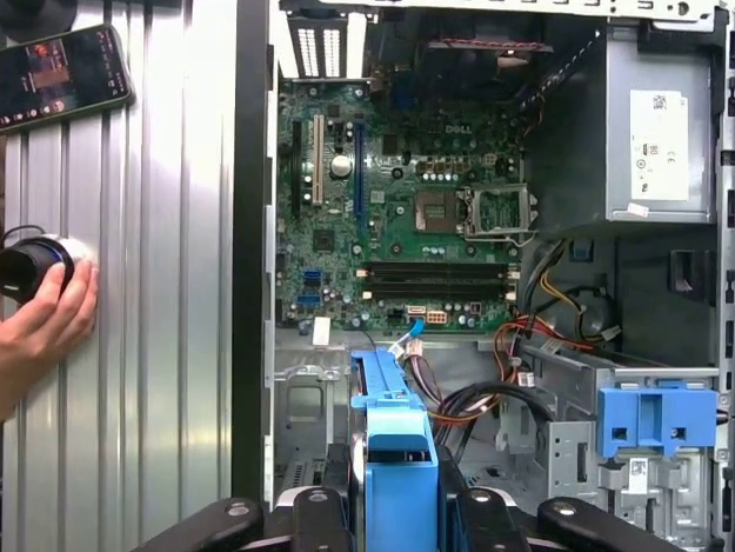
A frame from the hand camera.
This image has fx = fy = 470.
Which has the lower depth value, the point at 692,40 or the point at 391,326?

point at 692,40

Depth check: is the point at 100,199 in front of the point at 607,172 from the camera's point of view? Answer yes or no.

No

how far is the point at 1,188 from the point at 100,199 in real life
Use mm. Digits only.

118

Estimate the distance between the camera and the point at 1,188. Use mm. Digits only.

484

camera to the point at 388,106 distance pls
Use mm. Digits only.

464

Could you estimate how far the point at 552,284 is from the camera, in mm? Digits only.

480

